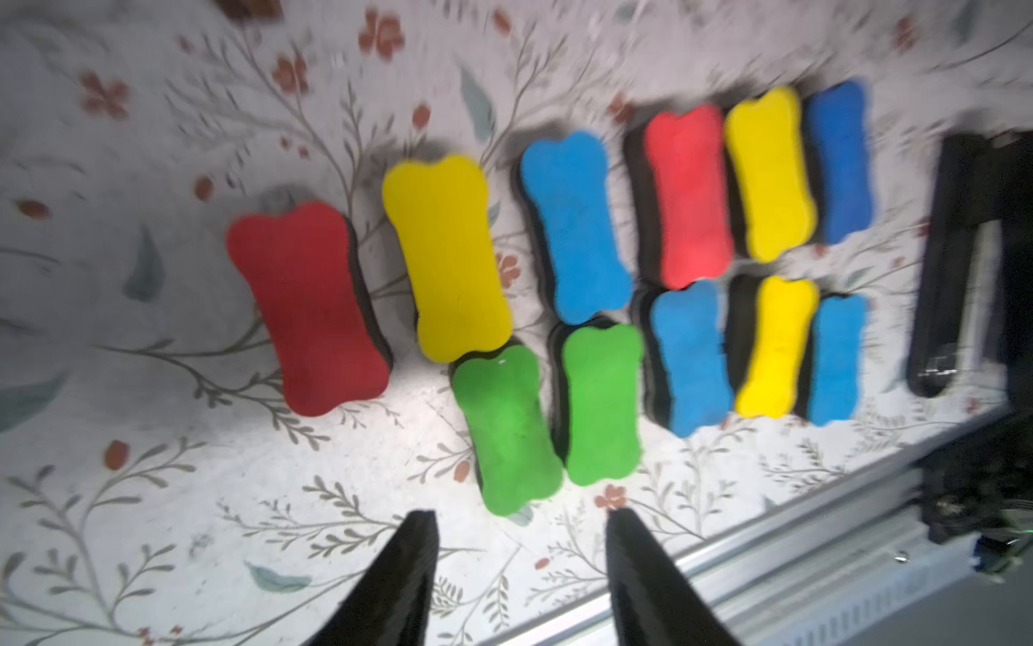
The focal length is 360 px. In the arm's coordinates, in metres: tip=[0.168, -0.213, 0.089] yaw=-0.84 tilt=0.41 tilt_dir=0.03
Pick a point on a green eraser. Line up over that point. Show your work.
Green eraser: at (493, 384)
Where the gripper would land: (478, 430)
Gap right in the image ≈ 0.006 m
Gap up in the image ≈ 0.017 m
Image right, in the arm's axes = (cos(yaw), sin(yaw)) = (cos(-0.84), sin(-0.84)) = (0.667, -0.745)
Image up, in the arm's axes = (-sin(yaw), cos(yaw)) = (0.745, 0.667)
Move = gap right × image right + gap up × image up = 0.006 × (0.667, -0.745) + 0.017 × (0.745, 0.667) = (0.017, 0.007) m
Goal = tip + move = (0.168, -0.213) + (0.017, 0.007) = (0.185, -0.206) m
Length of the move = √(0.017² + 0.007²) = 0.018 m
Already lined up (within 0.02 m)? 0.018 < 0.02, so yes
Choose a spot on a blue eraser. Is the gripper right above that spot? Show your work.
Blue eraser: at (565, 169)
Where the gripper would land: (478, 430)
Gap right in the image ≈ 0.036 m
Gap up in the image ≈ 0.098 m
Image right, in the arm's axes = (cos(yaw), sin(yaw)) = (cos(-0.84), sin(-0.84)) = (0.667, -0.745)
Image up, in the arm's axes = (-sin(yaw), cos(yaw)) = (0.745, 0.667)
Move = gap right × image right + gap up × image up = 0.036 × (0.667, -0.745) + 0.098 × (0.745, 0.667) = (0.097, 0.039) m
Goal = tip + move = (0.168, -0.213) + (0.097, 0.039) = (0.265, -0.174) m
Length of the move = √(0.097² + 0.039²) = 0.105 m
Lined up (within 0.02 m)? 0.105 ≥ 0.02, so no
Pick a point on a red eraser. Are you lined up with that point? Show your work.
Red eraser: at (292, 254)
Where the gripper would land: (478, 430)
Gap right in the image ≈ -0.062 m
Gap up in the image ≈ 0.067 m
Image right, in the arm's axes = (cos(yaw), sin(yaw)) = (cos(-0.84), sin(-0.84)) = (0.667, -0.745)
Image up, in the arm's axes = (-sin(yaw), cos(yaw)) = (0.745, 0.667)
Move = gap right × image right + gap up × image up = -0.062 × (0.667, -0.745) + 0.067 × (0.745, 0.667) = (0.009, 0.091) m
Goal = tip + move = (0.168, -0.213) + (0.009, 0.091) = (0.177, -0.122) m
Length of the move = √(0.009² + 0.091²) = 0.091 m
Lined up (within 0.02 m)? 0.091 ≥ 0.02, so no
